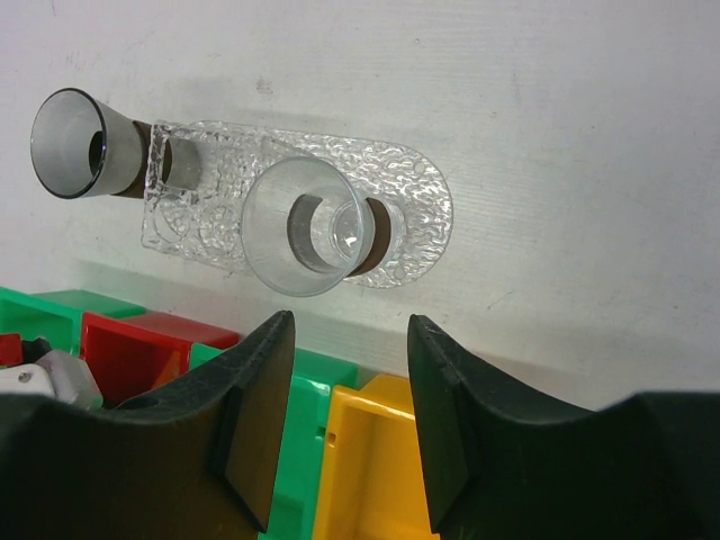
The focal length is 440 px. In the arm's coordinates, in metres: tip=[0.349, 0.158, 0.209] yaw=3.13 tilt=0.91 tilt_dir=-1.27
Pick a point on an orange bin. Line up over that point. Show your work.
Orange bin: pixel (371, 500)
Spot straight below the gripper: (451, 287)
Gap right in the picture ~ -0.065 m
Gap up in the picture ~ -0.182 m
Picture right, in the arm's axes = (cos(yaw), sin(yaw)) = (cos(3.13), sin(3.13)) = (-1.000, 0.012)
Picture up, in the arm's axes = (-sin(yaw), cos(yaw)) = (-0.012, -1.000)
Move = gap right * picture right + gap up * picture up = -0.065 * (-1.000, 0.012) + (-0.182) * (-0.012, -1.000) = (0.067, 0.181) m
Target = tip + move = (0.349, 0.158) + (0.067, 0.181) = (0.416, 0.339) m
Length of the move = sqrt(0.067**2 + 0.181**2) = 0.193 m
Lined up to begin with (within 0.02 m)? 0.193 >= 0.02, so no
